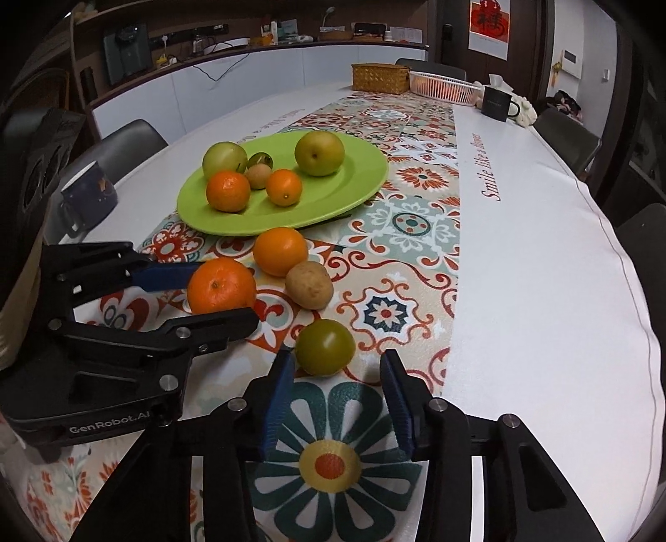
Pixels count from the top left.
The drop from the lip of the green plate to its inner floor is 16 mm.
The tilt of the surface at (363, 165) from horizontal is 19°.
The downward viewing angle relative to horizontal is 49°.
